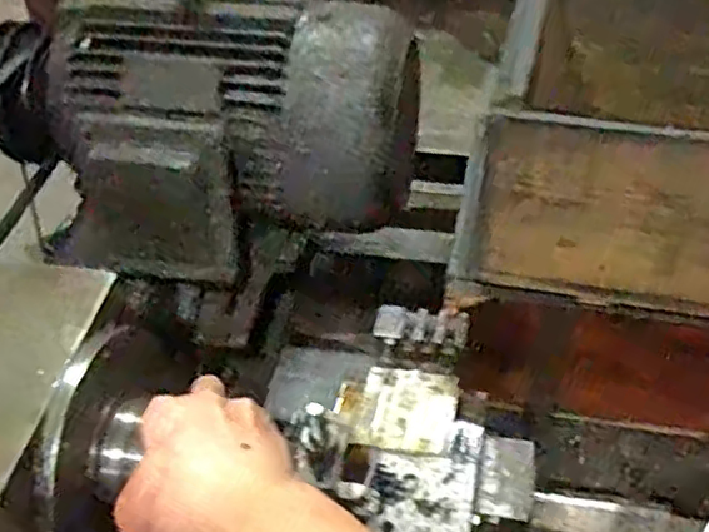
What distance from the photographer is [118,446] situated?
17.80 inches

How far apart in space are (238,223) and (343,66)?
155 mm

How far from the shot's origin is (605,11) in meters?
0.701

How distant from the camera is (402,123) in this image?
729mm

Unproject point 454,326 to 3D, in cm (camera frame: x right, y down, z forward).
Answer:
(7.6, 4.7, 58.7)

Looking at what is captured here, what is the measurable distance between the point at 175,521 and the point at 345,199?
43.1cm

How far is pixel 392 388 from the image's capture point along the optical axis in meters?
0.577

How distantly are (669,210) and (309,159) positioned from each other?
29.9 centimetres

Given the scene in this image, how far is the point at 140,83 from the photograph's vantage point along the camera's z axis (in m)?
0.700

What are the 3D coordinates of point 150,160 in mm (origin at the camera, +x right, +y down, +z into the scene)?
(-158, -77, 644)

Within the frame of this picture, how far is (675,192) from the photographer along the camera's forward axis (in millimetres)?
534

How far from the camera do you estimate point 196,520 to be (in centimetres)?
35.0

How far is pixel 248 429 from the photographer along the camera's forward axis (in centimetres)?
37.8

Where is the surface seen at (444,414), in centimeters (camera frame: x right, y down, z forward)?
(6.6, 11.0, 56.0)

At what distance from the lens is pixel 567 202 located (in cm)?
56.1

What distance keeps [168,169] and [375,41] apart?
0.656 ft

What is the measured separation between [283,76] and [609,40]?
0.944ft
